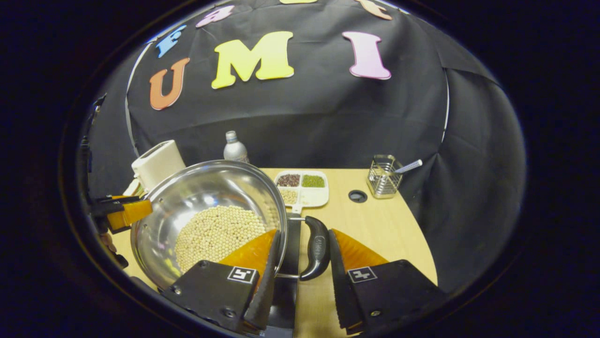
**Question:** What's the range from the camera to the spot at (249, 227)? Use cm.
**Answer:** 19.0

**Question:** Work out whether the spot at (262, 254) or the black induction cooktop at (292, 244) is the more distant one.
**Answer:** black induction cooktop at (292, 244)

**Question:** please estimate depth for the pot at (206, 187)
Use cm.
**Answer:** 22.8

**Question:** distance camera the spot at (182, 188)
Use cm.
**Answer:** 21.3

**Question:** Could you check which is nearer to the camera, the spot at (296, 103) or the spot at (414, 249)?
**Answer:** spot at (414, 249)

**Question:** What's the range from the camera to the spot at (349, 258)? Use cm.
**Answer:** 8.1

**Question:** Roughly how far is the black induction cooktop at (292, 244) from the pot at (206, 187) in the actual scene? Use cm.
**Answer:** 19.2

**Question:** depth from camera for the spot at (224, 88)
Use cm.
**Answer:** 47.5

